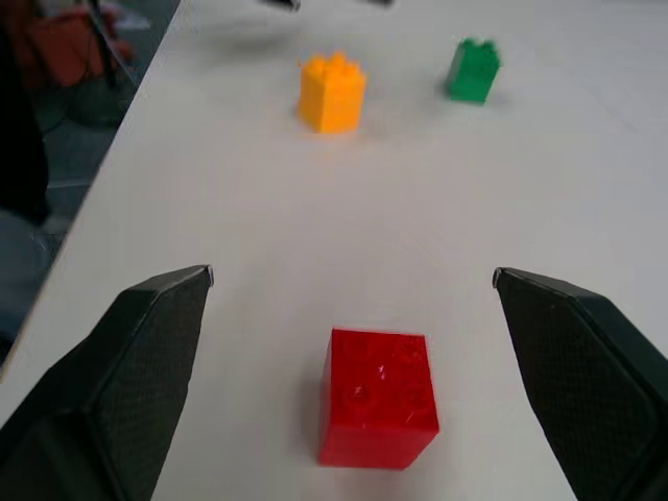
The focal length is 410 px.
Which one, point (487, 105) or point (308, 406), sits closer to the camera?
point (308, 406)

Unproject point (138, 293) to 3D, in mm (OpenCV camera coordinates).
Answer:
(-34, 8, 73)

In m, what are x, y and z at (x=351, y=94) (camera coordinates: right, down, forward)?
(0.015, -0.099, 0.265)

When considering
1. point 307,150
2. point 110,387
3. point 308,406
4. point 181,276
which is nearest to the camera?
point 110,387

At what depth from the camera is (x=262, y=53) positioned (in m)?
0.353

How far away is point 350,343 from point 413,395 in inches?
0.97

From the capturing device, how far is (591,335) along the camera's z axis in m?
0.067

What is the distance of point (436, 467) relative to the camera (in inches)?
5.53

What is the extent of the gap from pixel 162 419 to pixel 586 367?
2.84 inches

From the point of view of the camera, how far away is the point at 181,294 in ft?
0.268

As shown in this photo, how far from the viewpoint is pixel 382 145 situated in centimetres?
28.2

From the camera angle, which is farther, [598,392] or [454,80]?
[454,80]

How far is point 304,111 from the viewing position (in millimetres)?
286

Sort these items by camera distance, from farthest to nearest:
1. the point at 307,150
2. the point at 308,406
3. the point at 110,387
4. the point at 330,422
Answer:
the point at 307,150 > the point at 308,406 > the point at 330,422 > the point at 110,387

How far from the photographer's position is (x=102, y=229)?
204mm

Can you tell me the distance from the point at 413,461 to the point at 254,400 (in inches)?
2.34

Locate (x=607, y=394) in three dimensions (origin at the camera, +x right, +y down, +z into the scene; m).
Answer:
(0.043, 0.022, 0.063)

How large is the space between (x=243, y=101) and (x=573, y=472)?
0.950ft

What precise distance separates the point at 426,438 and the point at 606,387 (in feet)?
0.220

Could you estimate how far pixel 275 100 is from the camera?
305 millimetres

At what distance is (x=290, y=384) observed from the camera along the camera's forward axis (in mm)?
158

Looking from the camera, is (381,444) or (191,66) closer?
(381,444)

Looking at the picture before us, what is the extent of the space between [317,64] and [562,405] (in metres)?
0.244
